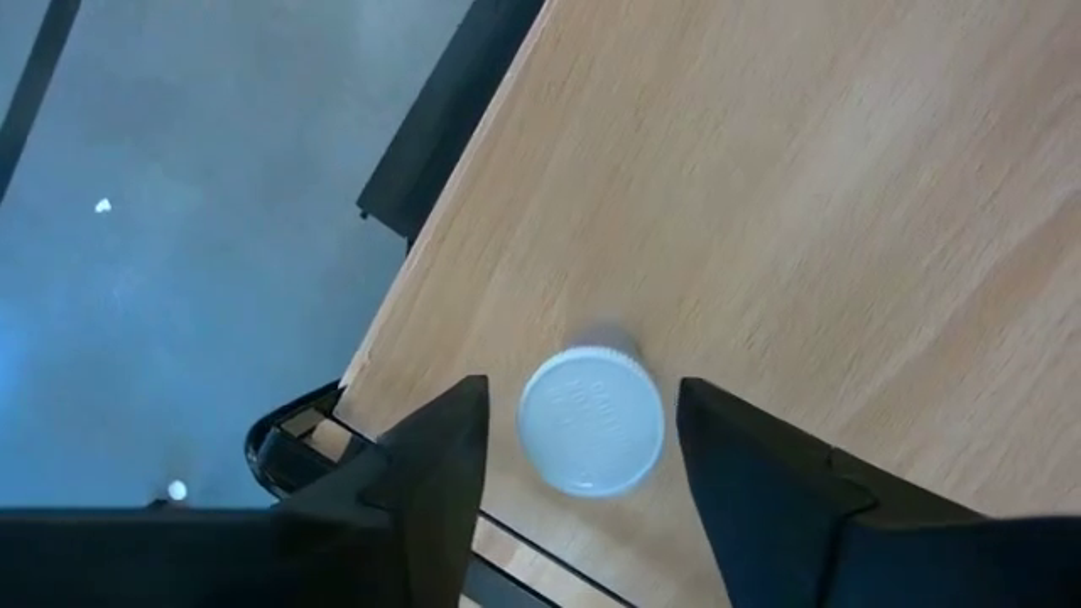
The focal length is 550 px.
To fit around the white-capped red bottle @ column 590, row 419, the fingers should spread one inch.
